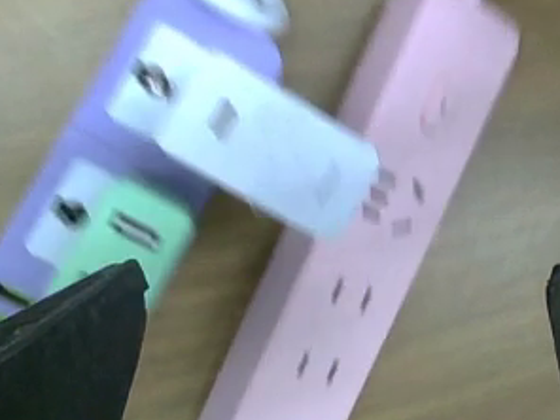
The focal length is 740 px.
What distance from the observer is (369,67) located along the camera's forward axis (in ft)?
0.861

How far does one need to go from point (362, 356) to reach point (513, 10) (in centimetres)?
14.6

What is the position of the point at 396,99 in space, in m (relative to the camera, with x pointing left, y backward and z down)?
(-0.039, -0.242, -0.037)

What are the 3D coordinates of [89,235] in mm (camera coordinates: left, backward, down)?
(49, -201, 7)

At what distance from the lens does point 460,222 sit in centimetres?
29.1

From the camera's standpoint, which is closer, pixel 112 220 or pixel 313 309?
pixel 112 220

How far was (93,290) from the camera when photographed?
132 millimetres

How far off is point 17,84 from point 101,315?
161 millimetres

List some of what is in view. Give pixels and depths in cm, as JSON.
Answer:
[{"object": "purple strip", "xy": [25, 241], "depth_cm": 24.8}, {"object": "pink strip", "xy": [371, 246], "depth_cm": 25.3}, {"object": "white plug adapter", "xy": [256, 140], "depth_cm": 19.3}]

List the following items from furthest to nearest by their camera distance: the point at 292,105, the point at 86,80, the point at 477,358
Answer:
the point at 477,358 > the point at 86,80 > the point at 292,105

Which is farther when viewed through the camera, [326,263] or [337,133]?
[326,263]

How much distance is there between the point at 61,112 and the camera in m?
0.271

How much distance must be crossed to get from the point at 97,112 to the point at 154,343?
89mm

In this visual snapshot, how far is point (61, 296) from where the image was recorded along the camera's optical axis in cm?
13.0

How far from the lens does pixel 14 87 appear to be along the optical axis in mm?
269

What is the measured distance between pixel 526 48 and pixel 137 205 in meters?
0.170

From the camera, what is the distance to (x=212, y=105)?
0.191m

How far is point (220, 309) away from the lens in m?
0.287
